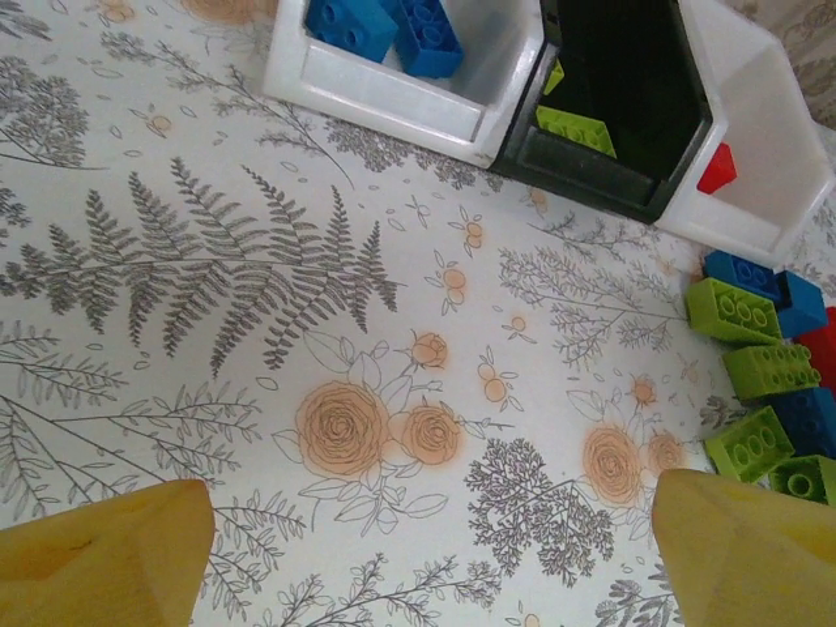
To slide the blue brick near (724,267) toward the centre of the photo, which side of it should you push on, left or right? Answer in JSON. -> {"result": "right"}
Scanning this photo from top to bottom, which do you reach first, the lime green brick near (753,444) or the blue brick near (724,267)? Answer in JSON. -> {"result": "the blue brick"}
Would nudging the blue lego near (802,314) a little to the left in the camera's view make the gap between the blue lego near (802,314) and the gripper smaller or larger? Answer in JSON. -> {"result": "smaller"}
